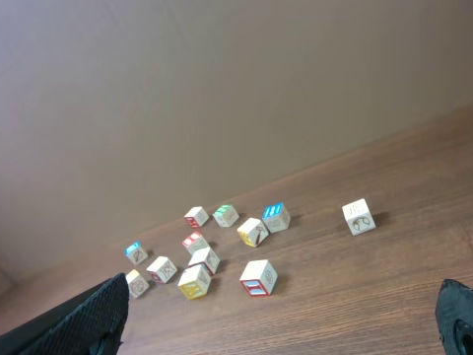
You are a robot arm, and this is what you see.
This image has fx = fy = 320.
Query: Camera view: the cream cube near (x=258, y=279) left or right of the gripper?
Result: Should be left.
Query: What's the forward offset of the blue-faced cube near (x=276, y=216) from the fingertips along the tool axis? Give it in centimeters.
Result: The blue-faced cube near (x=276, y=216) is 33.4 cm ahead.
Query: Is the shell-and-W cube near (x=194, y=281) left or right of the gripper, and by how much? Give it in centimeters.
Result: It comes to 11.9 cm to the left.
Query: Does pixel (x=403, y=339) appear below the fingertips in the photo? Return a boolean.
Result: True.
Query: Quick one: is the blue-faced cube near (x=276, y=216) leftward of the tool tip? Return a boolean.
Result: True
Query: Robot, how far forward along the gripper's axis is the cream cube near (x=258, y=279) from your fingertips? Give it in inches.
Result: 8.3 in more.
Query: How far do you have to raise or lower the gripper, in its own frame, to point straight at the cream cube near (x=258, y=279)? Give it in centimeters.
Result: In gripper coordinates, the vertical correction needed to align with the cream cube near (x=258, y=279) is 18.7 cm down.
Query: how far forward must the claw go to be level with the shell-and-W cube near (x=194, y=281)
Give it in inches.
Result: Looks like 10.0 in.
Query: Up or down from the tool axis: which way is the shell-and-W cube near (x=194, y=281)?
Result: Move down.
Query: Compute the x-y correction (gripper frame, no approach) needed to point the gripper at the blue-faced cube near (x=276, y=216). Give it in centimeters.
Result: It's 1.2 cm to the left and 17.9 cm down in the gripper's frame.
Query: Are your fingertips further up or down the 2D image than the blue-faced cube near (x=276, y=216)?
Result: In the 2D image, the fingertips appear further down.
